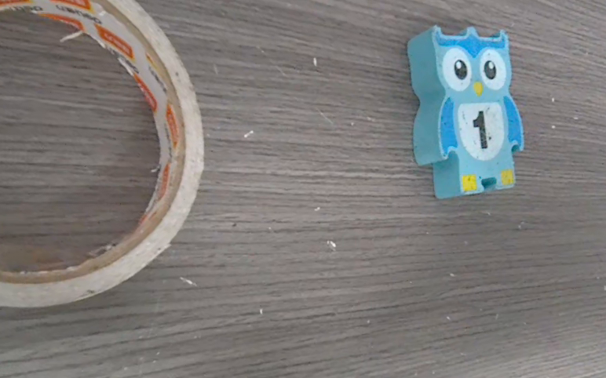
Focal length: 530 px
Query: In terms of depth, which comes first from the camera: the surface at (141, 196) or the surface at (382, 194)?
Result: the surface at (141, 196)
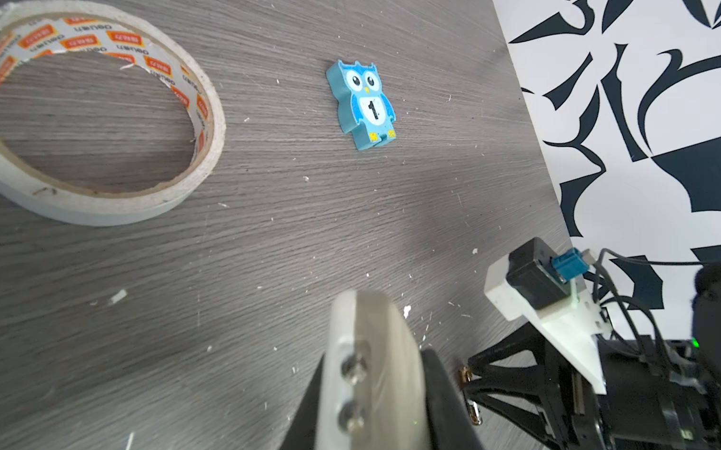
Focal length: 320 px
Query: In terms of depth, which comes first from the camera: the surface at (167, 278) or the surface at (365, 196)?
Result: the surface at (167, 278)
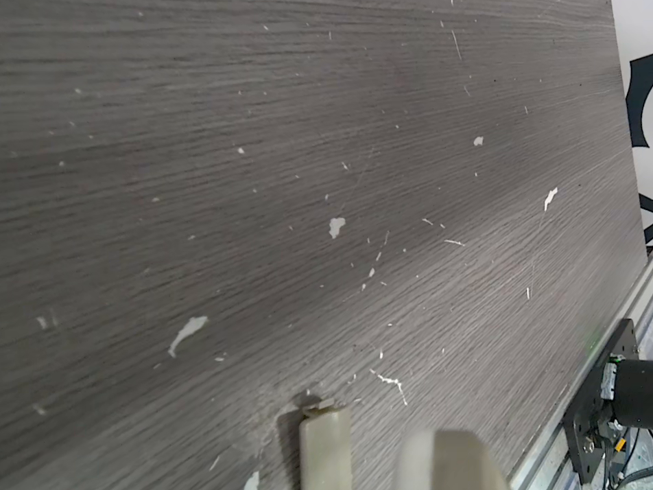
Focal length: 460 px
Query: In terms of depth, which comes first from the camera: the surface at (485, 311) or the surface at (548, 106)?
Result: the surface at (485, 311)
